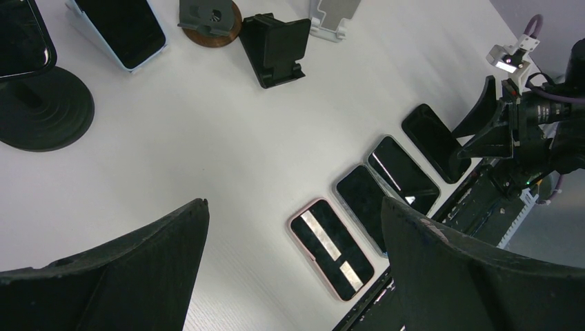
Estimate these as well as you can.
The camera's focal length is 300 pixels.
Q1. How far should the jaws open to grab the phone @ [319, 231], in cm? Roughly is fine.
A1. Something like 7 cm.

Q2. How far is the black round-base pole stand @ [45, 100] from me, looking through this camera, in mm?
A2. Looks like 359 mm.

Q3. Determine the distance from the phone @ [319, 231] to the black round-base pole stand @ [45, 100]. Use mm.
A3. About 392 mm apart.

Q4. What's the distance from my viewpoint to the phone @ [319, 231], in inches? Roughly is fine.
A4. The depth is 17 in.

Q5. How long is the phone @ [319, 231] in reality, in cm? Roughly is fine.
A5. About 15 cm.

